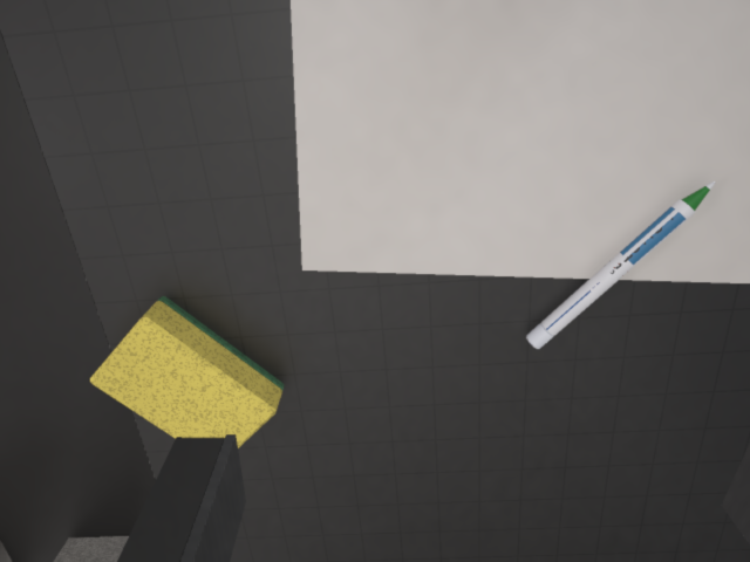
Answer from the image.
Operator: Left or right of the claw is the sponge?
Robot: left
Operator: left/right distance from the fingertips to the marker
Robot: 12.4 cm right
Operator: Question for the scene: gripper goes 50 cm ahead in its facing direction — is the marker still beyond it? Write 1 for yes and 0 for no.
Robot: 0
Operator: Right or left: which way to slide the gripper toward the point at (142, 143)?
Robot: left
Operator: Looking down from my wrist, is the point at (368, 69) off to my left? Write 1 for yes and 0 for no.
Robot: 1
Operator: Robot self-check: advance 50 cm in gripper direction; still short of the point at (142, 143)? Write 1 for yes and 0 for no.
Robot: 0
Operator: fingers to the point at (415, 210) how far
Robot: 22.0 cm
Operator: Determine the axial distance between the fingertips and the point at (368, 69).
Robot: 22.4 cm
